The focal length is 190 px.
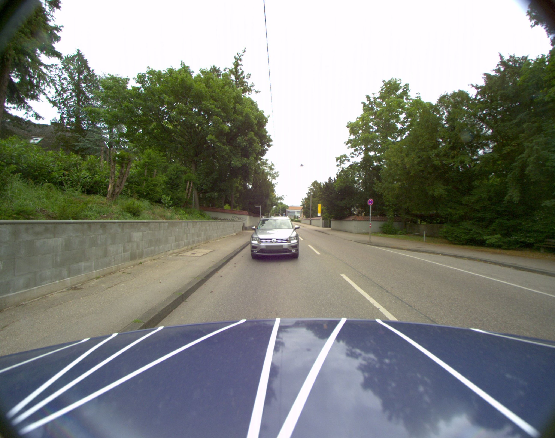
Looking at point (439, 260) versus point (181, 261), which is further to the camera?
point (439, 260)

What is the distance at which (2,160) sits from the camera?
5.30m

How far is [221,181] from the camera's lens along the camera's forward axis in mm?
18377

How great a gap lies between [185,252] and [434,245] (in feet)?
48.8

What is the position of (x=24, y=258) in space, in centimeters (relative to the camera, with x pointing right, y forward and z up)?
(-391, 300, -57)

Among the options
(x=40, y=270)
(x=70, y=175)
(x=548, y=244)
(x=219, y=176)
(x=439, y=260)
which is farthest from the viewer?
(x=219, y=176)

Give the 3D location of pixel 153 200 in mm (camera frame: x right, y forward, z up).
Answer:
(-6443, 10020, 1061)

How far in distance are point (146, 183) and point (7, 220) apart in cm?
646

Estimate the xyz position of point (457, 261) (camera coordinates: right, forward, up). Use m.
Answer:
(7.78, 8.48, -1.74)

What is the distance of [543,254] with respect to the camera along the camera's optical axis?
9.34m

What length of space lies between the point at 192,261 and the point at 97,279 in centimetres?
283

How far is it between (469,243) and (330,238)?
344 inches

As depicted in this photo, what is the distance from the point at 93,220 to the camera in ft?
19.6

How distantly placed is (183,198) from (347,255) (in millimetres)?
10274

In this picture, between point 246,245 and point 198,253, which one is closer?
point 198,253

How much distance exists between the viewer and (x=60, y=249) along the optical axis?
349 centimetres

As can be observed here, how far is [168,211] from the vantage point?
37.7 ft

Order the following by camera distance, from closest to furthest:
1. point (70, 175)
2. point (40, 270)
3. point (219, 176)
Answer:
point (40, 270)
point (70, 175)
point (219, 176)

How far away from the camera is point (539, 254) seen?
31.0 ft

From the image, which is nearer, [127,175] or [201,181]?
[127,175]

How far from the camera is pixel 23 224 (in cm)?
380

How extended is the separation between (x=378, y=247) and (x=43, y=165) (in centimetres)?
1526

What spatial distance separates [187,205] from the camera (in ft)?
47.4
